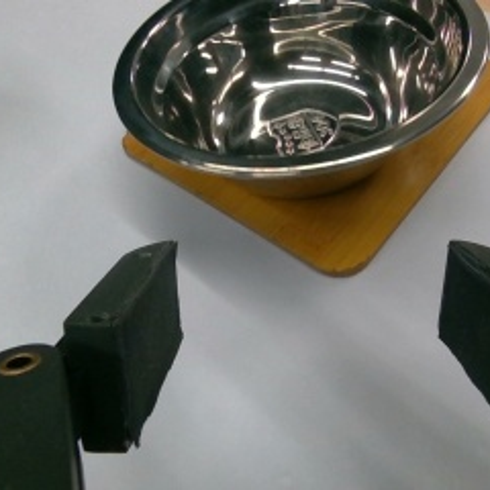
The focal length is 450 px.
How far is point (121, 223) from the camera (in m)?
0.195
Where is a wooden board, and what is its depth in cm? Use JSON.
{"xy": [333, 229], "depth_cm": 17.3}
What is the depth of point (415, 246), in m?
0.168
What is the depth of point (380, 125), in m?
0.196
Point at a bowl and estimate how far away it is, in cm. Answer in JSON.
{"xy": [274, 90], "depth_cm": 21.4}
